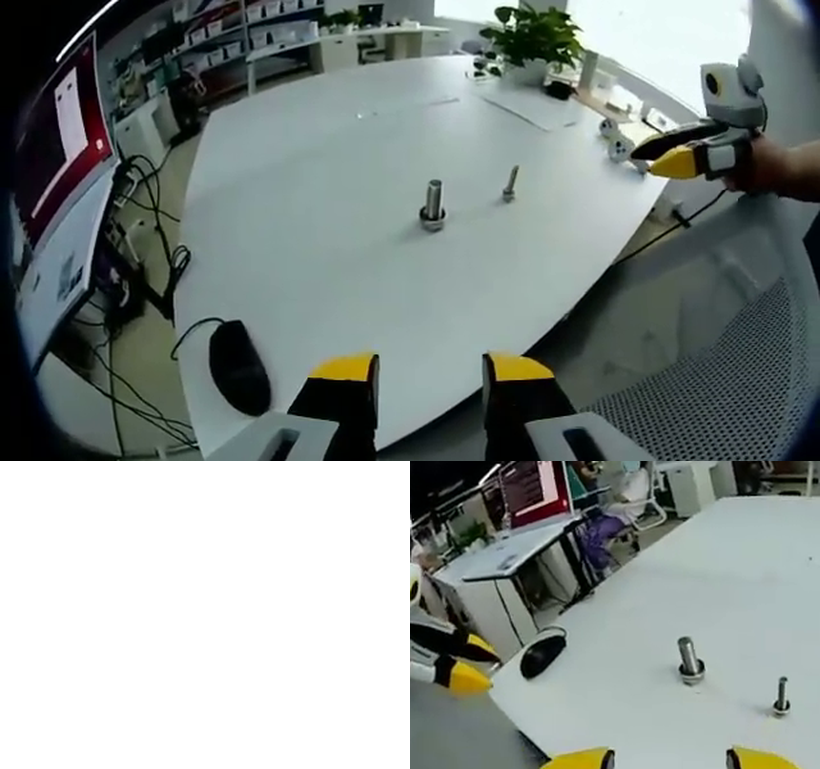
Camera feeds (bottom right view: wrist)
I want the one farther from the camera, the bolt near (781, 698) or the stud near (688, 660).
the stud
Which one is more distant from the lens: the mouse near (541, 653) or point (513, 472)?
point (513, 472)
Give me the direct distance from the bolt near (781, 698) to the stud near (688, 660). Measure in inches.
5.0 inches
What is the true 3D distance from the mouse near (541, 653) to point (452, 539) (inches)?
160.1 inches
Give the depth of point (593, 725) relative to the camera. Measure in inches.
14.5 inches
